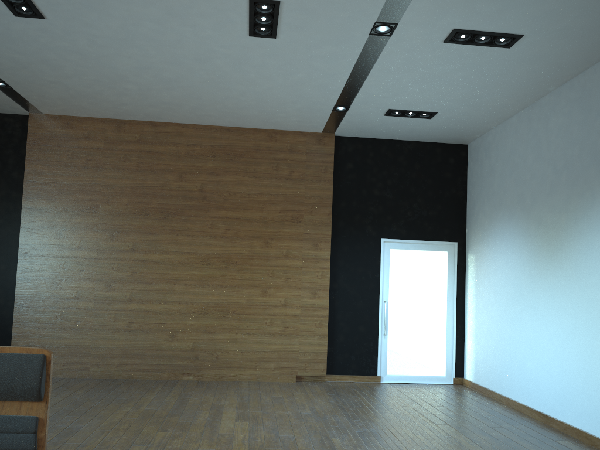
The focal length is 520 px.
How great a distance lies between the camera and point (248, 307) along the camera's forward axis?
7.55 m

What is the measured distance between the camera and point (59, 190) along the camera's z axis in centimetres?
739

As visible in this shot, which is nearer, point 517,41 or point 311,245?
point 517,41

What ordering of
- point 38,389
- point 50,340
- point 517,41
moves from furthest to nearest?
point 50,340 > point 517,41 > point 38,389

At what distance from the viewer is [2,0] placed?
4.37 m

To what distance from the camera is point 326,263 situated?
771 cm

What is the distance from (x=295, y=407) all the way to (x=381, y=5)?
14.0ft

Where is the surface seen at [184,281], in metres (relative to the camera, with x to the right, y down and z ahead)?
(-1.66, 0.47, 7.48)

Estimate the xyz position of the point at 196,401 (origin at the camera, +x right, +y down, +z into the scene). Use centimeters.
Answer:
(-122, 179, 612)

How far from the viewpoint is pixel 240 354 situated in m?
7.49

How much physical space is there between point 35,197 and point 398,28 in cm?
552

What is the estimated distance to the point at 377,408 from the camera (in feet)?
20.0

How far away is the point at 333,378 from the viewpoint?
25.2 feet

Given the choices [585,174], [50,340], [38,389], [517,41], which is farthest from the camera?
[50,340]

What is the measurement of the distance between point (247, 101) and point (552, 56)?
349 cm

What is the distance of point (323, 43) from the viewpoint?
495 centimetres

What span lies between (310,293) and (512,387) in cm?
297

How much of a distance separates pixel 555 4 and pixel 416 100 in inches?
90.5

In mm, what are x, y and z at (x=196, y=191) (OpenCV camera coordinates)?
(-1511, -834, 7583)

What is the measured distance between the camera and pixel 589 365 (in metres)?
5.04

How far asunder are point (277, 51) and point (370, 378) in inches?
190

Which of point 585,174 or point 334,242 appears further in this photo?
point 334,242

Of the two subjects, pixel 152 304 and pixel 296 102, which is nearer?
pixel 296 102
